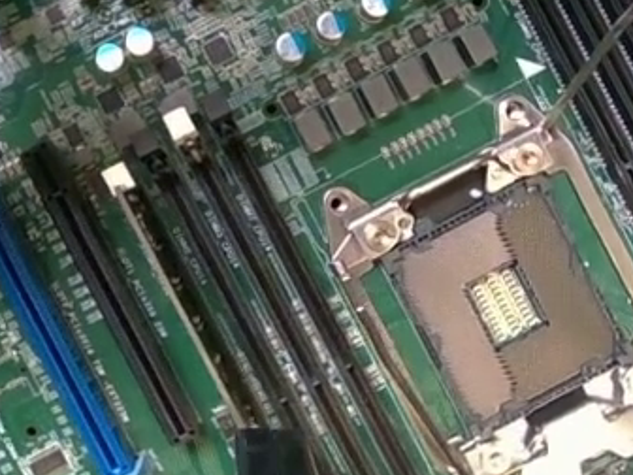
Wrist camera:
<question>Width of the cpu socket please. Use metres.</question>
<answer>0.079 m</answer>
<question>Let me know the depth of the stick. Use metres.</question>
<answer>0.206 m</answer>
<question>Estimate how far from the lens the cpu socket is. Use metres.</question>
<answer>0.210 m</answer>
